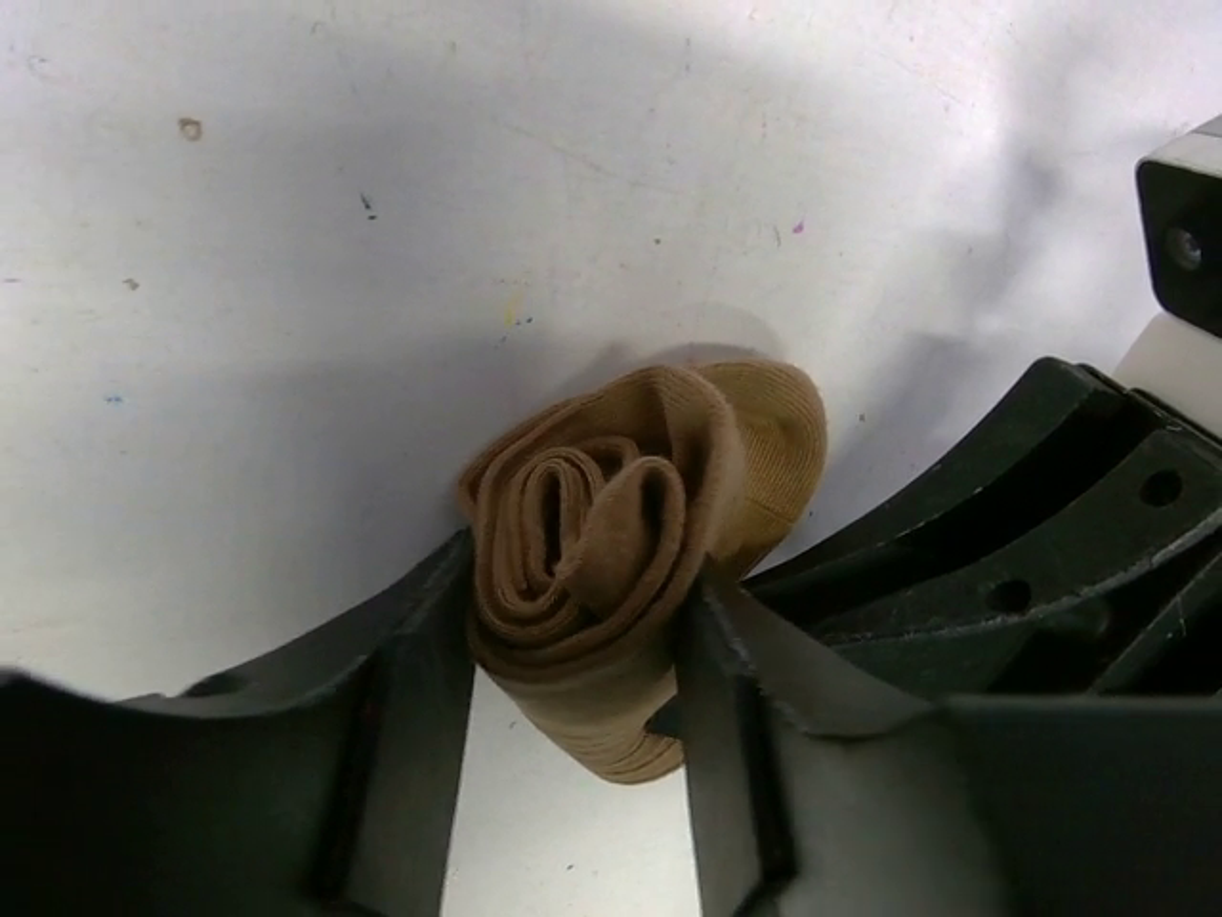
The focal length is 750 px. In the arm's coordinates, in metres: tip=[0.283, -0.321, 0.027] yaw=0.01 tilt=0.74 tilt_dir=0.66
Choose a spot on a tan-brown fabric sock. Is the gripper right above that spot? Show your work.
Tan-brown fabric sock: pixel (600, 505)
Spot straight below the gripper: (534, 516)
Gap right in the picture ≈ -0.007 m (as if seen from straight overhead; perspective puts the point's pixel right of the landing spot)
Gap up in the picture ≈ 0.021 m
Picture right, in the arm's axes = (cos(yaw), sin(yaw)) = (cos(0.01), sin(0.01)) = (1.000, 0.010)
Picture up, in the arm's axes = (-sin(yaw), cos(yaw)) = (-0.010, 1.000)
Move = gap right × picture right + gap up × picture up = -0.007 × (1.000, 0.010) + 0.021 × (-0.010, 1.000) = (-0.007, 0.021) m
Goal = tip + move = (0.283, -0.321) + (-0.007, 0.021) = (0.276, -0.300) m
Length of the move = √((-0.007)² + 0.021²) = 0.022 m
Lined up (within 0.02 m)? 0.022 ≥ 0.02, so no
